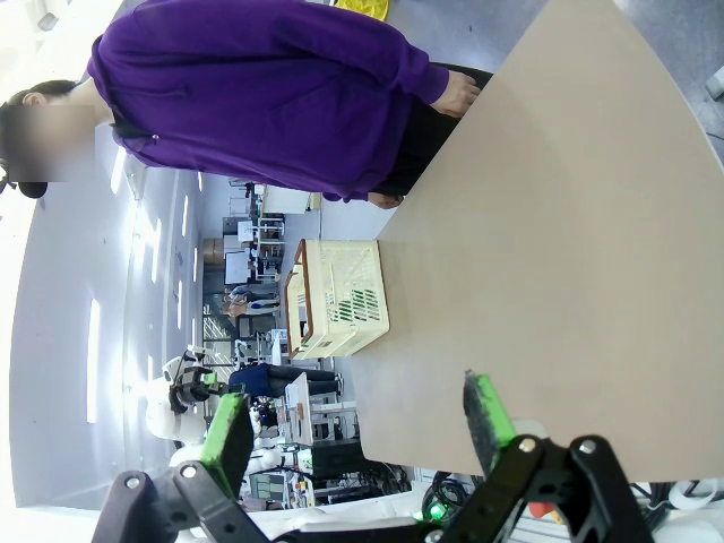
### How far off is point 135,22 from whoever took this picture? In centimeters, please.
49.8 centimeters

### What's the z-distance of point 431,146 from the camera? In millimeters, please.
781 millimeters

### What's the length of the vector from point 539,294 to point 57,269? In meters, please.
3.029 meters

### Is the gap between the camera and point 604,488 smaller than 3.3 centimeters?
Nope

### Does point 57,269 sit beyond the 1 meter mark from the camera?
Yep

